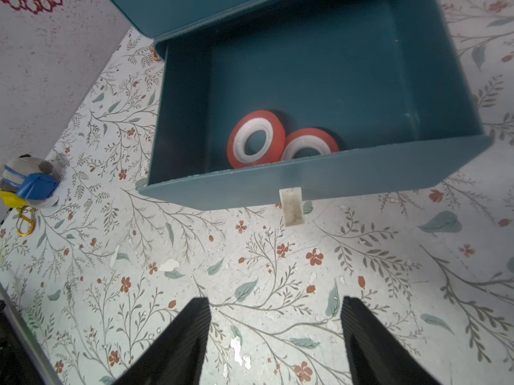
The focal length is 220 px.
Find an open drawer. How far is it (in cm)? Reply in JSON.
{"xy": [302, 180], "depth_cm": 12.8}
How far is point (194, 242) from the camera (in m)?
0.28
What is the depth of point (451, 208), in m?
0.20
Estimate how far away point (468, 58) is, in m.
0.24
